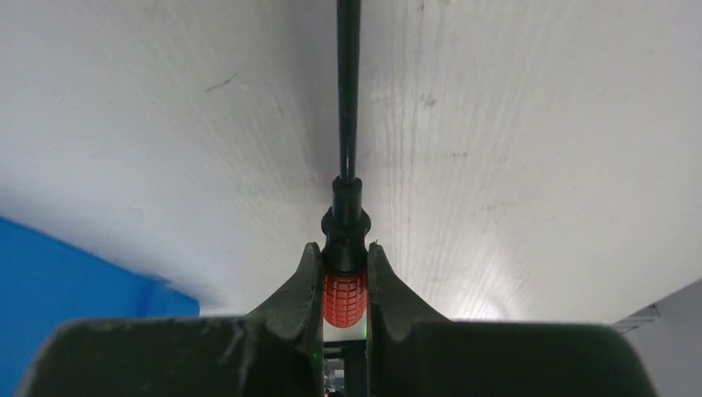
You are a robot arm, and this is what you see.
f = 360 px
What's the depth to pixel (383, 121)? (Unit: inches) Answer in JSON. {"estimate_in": 4.9}
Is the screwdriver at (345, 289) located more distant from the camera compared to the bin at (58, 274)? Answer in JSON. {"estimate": false}
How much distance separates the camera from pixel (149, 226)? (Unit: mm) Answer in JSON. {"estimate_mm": 180}
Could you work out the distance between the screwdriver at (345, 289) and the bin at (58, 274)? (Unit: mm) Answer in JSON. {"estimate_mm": 160}
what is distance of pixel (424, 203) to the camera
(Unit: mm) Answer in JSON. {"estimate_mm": 170}
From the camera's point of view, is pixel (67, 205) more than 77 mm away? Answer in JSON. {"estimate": true}
